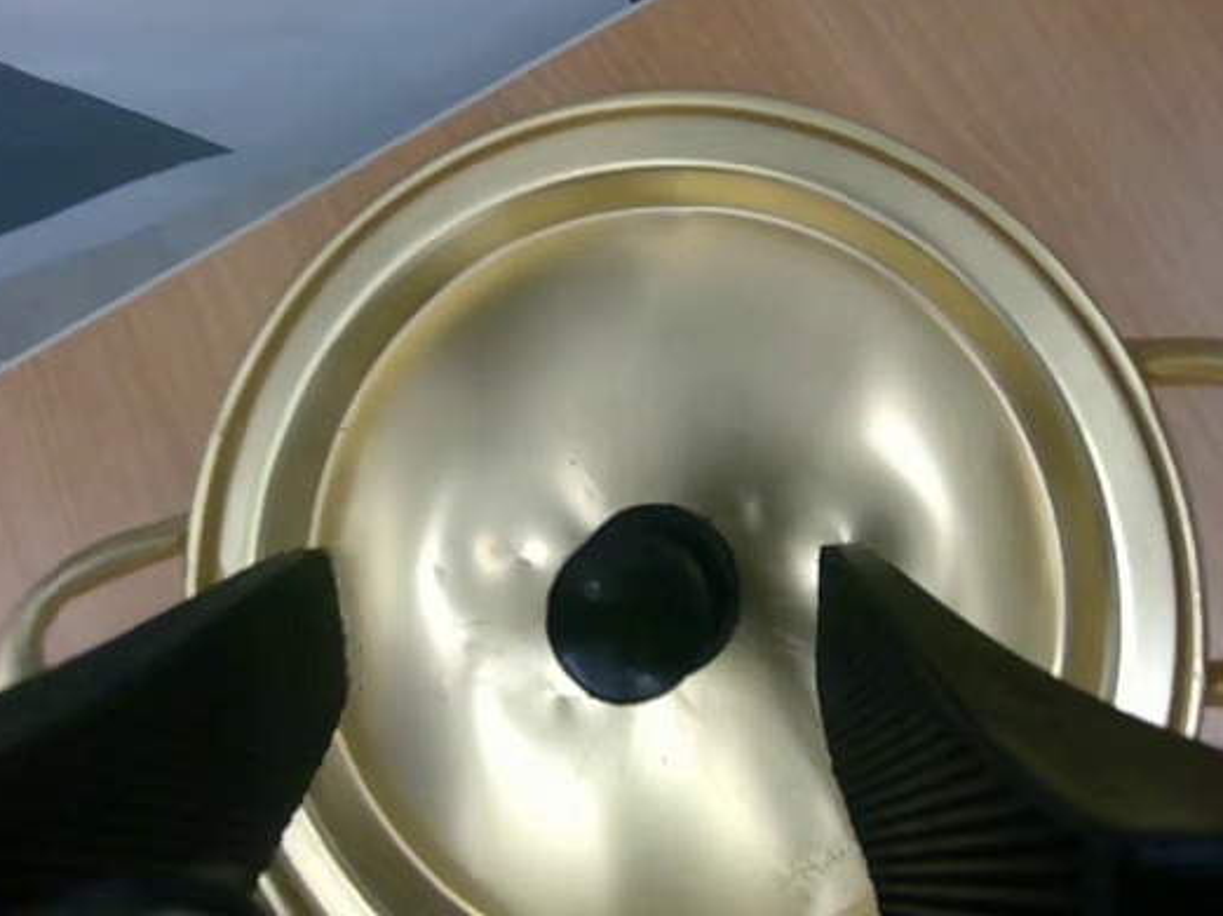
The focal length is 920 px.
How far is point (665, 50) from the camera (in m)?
0.24
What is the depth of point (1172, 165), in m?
0.22
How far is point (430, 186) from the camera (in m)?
0.17
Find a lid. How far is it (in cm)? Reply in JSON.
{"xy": [724, 315], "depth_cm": 16.6}
